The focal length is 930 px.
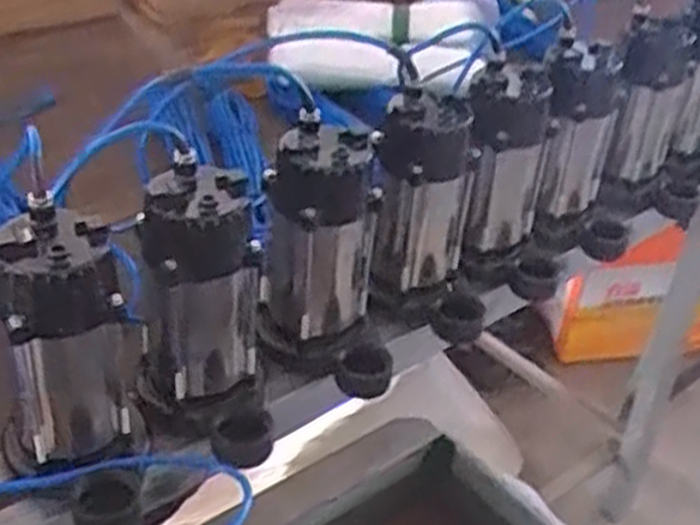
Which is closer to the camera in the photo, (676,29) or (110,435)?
(110,435)

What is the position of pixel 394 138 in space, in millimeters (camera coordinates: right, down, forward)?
(43, -120, 903)

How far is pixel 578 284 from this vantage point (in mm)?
1944

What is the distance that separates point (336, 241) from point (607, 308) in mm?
1286

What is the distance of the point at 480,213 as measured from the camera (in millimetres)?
1009

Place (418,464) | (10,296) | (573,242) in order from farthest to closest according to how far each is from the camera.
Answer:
(573,242) → (418,464) → (10,296)

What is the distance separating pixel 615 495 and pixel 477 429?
0.903ft

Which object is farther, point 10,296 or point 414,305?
point 414,305

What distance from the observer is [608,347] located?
205.2 centimetres

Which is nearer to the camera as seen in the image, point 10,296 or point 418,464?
point 10,296

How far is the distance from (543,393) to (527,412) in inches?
2.19

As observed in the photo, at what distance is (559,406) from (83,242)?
159.3 cm

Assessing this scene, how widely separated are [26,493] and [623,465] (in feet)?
4.005

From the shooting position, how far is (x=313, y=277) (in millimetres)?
880

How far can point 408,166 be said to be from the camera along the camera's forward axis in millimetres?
919

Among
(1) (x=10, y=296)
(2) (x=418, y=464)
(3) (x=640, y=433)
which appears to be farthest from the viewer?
(3) (x=640, y=433)

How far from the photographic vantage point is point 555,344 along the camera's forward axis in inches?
80.24

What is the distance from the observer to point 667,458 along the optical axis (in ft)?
5.694

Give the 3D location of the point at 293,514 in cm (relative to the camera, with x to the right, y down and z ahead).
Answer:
(-4.9, 21.8, 80.4)

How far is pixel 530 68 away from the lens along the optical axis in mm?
990

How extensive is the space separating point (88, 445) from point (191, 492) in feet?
0.333

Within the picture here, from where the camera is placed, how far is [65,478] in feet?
2.460

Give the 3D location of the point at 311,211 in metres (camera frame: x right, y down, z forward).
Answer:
(-0.035, -0.045, 0.828)
